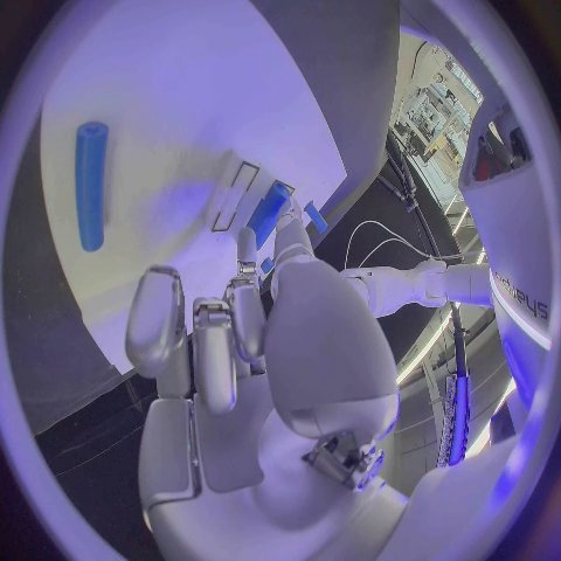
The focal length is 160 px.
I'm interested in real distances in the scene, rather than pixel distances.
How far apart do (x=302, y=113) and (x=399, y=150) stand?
68.5 centimetres

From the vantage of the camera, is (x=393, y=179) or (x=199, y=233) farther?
(x=393, y=179)

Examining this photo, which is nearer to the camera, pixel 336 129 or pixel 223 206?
pixel 223 206

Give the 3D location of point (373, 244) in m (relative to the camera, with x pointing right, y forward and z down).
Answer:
(0.460, 0.651, -0.133)

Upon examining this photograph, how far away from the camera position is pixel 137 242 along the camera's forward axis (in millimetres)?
87

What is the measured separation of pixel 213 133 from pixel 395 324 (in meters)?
1.153

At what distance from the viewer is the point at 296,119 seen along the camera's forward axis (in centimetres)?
10.6

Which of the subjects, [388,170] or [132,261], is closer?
[132,261]

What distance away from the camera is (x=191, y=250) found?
141mm

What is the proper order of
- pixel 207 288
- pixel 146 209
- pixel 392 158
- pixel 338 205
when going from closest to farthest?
1. pixel 146 209
2. pixel 207 288
3. pixel 338 205
4. pixel 392 158

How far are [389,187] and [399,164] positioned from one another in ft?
0.326

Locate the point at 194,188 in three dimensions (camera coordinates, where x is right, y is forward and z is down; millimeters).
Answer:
(-56, 95, -51)

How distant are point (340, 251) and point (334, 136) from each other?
620 millimetres

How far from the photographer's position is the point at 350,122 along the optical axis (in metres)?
0.153

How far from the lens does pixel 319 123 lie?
12.5 centimetres

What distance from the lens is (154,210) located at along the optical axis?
8.3 cm

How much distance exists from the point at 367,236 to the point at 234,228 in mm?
707

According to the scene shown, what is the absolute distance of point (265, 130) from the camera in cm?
9.7

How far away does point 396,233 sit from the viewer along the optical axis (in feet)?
1.938

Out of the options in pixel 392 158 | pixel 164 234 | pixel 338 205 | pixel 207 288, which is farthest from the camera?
pixel 392 158

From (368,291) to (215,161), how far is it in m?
0.384

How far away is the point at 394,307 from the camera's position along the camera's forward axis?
0.350m

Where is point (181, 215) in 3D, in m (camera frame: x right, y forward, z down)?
(-0.071, 0.104, -0.039)
